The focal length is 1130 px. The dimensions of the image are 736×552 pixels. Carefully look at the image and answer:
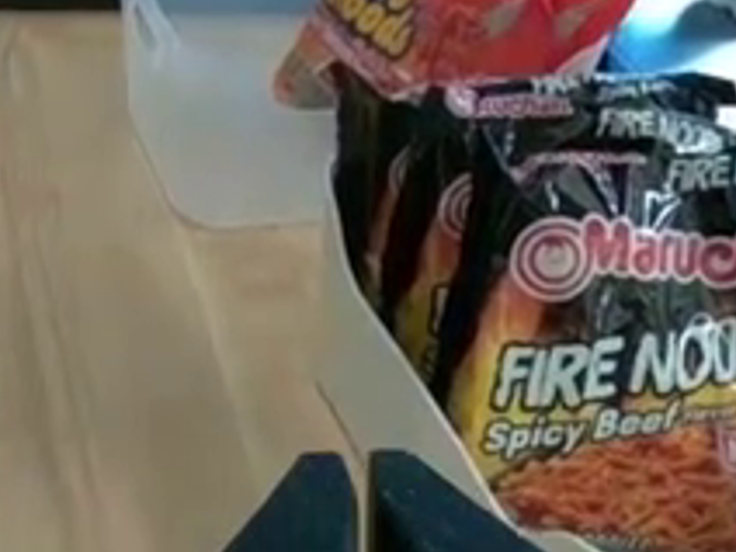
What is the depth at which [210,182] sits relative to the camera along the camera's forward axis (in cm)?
47.7

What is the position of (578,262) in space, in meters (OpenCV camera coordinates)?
(0.057, -0.004, 0.318)

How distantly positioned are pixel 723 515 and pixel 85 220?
273 millimetres

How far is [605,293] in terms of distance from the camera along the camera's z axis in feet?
1.054

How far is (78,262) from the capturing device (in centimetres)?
44.3

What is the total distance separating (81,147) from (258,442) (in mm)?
203

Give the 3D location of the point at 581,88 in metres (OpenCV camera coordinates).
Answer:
(0.064, -0.057, 0.352)

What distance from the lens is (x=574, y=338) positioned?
32.2cm

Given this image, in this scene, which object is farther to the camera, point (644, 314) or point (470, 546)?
point (644, 314)

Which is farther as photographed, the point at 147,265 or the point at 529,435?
the point at 147,265

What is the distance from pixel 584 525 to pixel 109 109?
32.6 centimetres

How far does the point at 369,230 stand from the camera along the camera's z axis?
1.201ft

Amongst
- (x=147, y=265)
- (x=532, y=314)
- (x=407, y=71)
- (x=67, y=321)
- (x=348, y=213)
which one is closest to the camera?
(x=532, y=314)

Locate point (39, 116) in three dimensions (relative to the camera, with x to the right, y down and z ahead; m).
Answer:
(-0.158, -0.077, 0.532)

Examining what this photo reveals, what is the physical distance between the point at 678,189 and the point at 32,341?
225mm

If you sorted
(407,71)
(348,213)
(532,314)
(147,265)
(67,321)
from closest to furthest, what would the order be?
(532,314)
(348,213)
(67,321)
(147,265)
(407,71)

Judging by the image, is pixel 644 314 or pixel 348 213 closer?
pixel 644 314

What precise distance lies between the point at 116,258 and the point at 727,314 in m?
0.236

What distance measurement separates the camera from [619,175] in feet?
1.067

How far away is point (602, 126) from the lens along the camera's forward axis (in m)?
0.340

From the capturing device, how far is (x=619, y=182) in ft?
1.063

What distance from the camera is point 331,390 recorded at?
0.396 meters

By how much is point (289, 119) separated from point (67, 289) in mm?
116
